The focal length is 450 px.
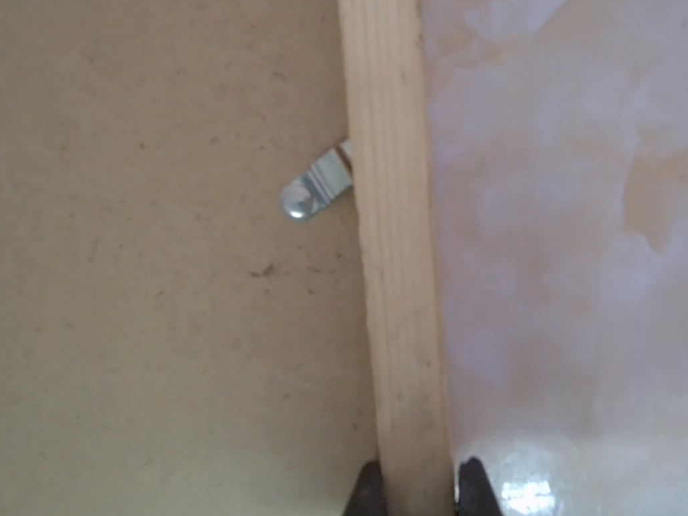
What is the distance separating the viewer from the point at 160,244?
10.7 centimetres

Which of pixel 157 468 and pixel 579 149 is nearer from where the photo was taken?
pixel 579 149

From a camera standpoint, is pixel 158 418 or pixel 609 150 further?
pixel 158 418

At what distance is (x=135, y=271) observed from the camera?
11.0 centimetres

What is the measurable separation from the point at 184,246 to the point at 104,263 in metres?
0.02

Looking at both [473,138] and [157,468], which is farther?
[157,468]

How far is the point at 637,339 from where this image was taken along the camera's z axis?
3.79 inches

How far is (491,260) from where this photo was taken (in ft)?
0.33

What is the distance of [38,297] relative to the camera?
115 mm

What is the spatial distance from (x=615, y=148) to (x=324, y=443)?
93 mm

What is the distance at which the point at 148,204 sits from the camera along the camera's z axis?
4.19 inches

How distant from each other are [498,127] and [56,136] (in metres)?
0.10

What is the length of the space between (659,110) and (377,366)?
80 millimetres

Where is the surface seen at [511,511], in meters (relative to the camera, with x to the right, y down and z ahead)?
(0.042, 0.059, 0.109)

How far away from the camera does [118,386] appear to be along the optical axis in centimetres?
11.6

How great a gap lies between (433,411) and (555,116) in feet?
0.21

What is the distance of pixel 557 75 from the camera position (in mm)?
90

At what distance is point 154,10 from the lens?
9.9cm

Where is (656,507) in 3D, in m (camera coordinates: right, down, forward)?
(0.077, 0.058, 0.102)

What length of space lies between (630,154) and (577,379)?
5.1 cm

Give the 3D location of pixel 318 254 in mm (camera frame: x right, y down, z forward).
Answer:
(-5, -1, 102)
